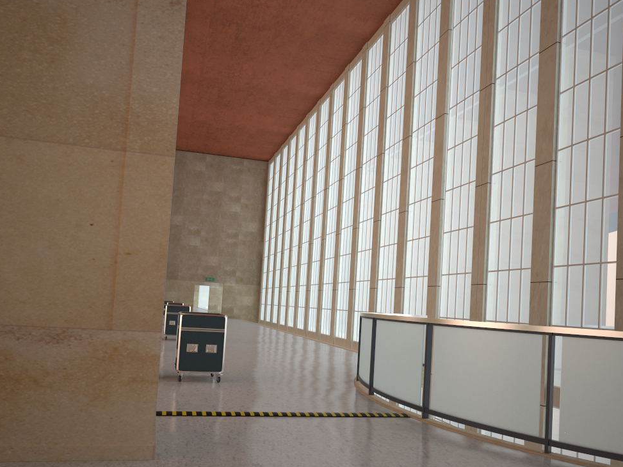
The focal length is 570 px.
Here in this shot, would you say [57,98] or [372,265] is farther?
[372,265]

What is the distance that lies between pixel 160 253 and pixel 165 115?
1628 millimetres

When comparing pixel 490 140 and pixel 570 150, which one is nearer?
pixel 570 150

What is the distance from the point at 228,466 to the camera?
621 centimetres

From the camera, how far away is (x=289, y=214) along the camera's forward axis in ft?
166

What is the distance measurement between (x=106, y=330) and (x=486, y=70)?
58.7 ft

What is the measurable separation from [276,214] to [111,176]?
161 feet

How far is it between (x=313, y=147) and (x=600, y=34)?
98.6 feet

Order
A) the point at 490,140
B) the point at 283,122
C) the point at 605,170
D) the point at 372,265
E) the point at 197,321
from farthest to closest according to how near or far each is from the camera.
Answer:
the point at 283,122 > the point at 372,265 > the point at 490,140 > the point at 605,170 > the point at 197,321

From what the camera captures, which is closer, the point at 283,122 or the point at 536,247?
the point at 536,247

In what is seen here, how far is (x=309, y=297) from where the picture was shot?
4136 cm

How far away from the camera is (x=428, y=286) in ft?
75.7

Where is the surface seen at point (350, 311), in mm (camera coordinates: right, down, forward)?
(2225, 4467, 32019)

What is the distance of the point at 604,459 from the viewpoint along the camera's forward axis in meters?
13.5

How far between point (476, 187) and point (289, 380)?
34.7 feet

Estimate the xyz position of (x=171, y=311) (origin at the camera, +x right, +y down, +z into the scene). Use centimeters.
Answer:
(-604, 337, 2438)

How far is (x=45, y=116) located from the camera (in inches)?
255

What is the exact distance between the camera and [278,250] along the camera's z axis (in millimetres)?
54194

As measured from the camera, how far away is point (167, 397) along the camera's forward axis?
10.4m

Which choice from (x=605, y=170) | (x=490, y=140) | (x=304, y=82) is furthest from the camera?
(x=304, y=82)

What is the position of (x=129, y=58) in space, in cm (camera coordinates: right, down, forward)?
(-213, -204, 680)

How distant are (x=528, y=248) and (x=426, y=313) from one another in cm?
669

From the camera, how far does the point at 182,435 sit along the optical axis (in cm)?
754
